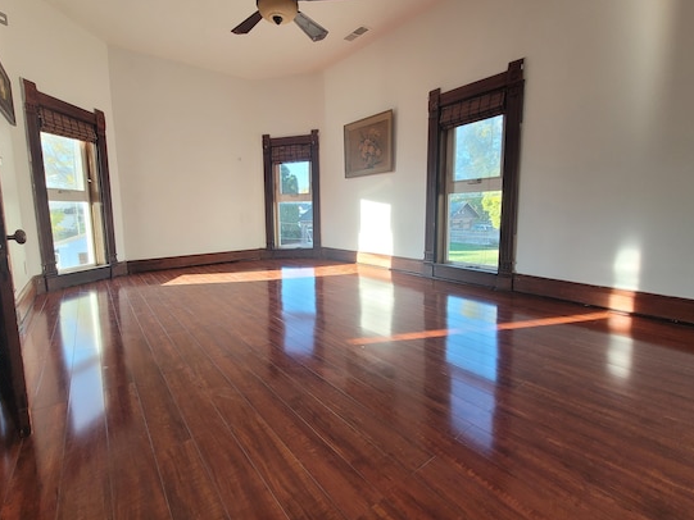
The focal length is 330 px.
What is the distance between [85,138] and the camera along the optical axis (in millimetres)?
4072

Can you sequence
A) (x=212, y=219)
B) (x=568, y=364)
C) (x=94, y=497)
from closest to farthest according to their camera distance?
(x=94, y=497), (x=568, y=364), (x=212, y=219)

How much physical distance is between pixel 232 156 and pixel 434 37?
12.1 feet

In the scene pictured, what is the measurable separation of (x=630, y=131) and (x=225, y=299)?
13.1 ft

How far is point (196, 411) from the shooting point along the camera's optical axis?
152cm

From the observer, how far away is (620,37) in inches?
106

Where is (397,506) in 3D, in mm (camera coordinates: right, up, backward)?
(149, -757, -1058)

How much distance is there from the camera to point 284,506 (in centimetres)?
105

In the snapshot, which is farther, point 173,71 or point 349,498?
point 173,71

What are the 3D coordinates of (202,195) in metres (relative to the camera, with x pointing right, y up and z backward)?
(-2.53, 1.14, -5.48)

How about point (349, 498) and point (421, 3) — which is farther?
point (421, 3)

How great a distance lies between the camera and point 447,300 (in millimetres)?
3390

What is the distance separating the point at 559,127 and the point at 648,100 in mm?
624

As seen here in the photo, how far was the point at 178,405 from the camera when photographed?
1.57 meters

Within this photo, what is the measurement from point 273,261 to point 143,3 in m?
3.93

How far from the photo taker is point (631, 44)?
2646 mm

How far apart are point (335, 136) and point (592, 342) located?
4.64 m

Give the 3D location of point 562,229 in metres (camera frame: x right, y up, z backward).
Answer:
(2.07, 0.31, -3.25)

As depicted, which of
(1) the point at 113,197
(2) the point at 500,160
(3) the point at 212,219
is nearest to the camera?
(2) the point at 500,160

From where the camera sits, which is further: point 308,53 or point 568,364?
point 308,53

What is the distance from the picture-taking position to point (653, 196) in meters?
2.71

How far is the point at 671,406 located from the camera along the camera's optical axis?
63.8 inches

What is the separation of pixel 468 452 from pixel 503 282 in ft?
9.06
